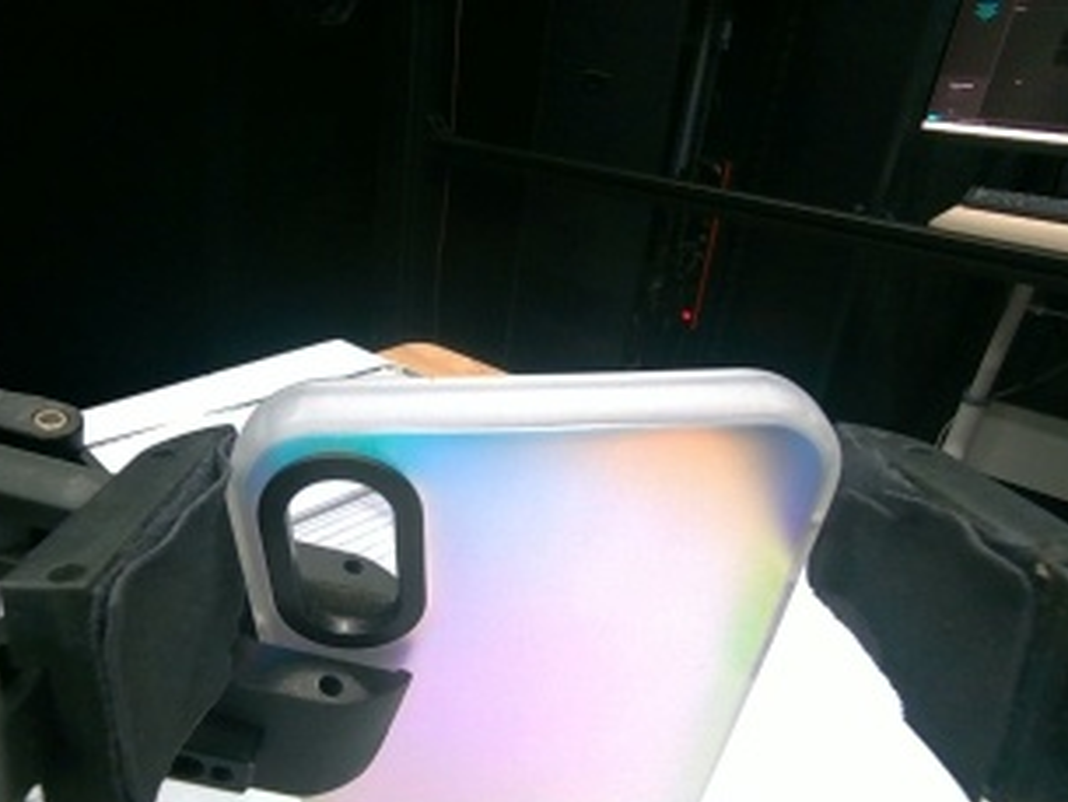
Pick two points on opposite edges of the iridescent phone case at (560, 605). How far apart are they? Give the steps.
Real size ≈ 6.8 cm
Edge pixels: (253, 605), (782, 605)
Apparent size = 782 - 253 = 529 px
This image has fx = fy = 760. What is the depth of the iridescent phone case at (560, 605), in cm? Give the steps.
Distance = focal length × real size / apparent size = 760 × 6.8 / 529 = 9.8 cm
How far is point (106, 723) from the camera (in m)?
0.061
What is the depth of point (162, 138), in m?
0.971
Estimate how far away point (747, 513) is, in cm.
9.6
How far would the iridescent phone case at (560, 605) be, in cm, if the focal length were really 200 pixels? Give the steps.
Distance = focal length × real size / apparent size = 200 × 6.8 / 529 = 2.6 cm
